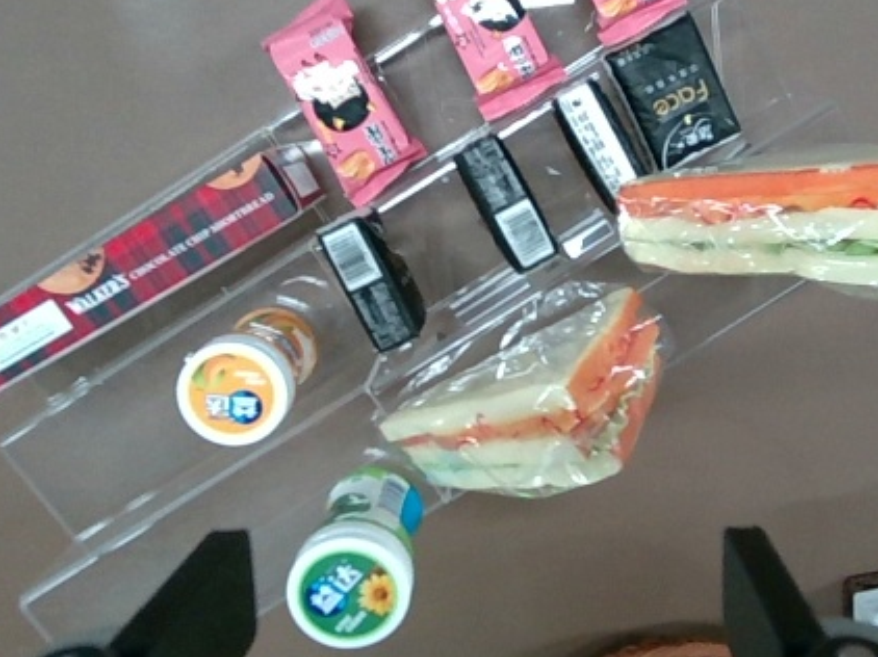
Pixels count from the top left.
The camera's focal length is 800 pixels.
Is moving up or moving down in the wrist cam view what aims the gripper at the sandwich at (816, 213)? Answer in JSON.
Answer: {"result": "up"}
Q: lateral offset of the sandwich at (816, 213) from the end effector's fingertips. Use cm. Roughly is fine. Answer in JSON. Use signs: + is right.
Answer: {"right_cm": 12}
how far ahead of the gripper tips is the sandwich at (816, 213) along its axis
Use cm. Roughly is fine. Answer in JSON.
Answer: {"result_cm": 19}
